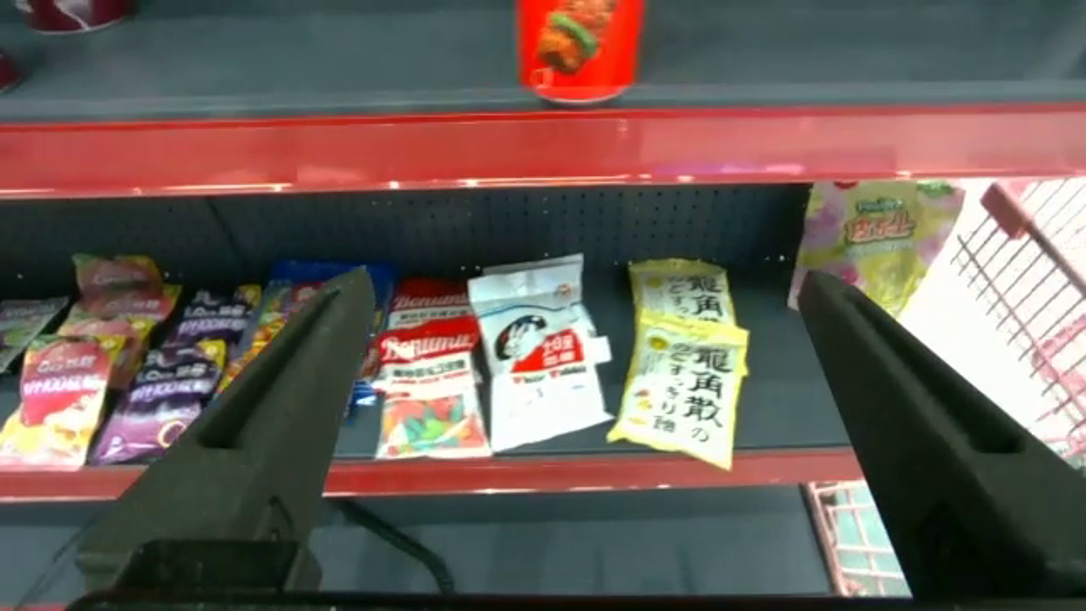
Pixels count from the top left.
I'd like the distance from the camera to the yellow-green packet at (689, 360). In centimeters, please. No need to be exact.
67
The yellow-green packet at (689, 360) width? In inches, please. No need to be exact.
5
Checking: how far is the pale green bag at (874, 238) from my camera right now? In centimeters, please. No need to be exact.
67
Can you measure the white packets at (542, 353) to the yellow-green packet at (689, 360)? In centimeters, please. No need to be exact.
18
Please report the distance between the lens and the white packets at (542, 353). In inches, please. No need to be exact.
26
